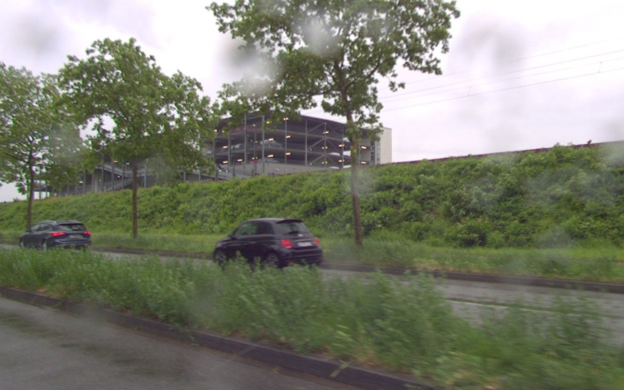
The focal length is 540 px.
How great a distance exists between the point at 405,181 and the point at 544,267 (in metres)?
23.9

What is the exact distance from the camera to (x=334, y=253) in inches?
541

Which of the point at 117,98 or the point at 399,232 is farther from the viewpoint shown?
the point at 399,232

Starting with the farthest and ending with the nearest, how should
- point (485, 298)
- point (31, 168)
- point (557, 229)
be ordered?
point (31, 168), point (557, 229), point (485, 298)

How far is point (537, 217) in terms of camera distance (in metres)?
26.5

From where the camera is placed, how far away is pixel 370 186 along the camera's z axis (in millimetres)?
38143

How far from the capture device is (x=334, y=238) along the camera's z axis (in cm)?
1382

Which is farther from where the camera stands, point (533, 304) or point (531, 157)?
point (531, 157)

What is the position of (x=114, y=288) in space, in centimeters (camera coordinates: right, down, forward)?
(-284, 131, 790)

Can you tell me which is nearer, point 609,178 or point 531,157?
point 609,178

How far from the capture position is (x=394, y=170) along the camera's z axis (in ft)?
132

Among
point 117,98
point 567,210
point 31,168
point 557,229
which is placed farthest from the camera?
point 31,168

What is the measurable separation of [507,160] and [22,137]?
31749 mm

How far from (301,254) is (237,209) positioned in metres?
33.7

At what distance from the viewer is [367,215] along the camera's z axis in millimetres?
32115

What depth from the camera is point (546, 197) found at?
27754 millimetres

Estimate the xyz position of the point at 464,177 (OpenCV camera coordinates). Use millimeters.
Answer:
(9779, -1111, 33711)

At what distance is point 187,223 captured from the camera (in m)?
49.4

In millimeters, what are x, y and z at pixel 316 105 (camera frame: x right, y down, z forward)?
(221, -3477, 21544)

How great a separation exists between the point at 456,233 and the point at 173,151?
15001 millimetres

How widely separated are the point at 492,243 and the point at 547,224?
2.95 m

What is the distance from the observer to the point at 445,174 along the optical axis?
3518cm

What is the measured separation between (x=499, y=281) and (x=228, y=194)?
40.1 m
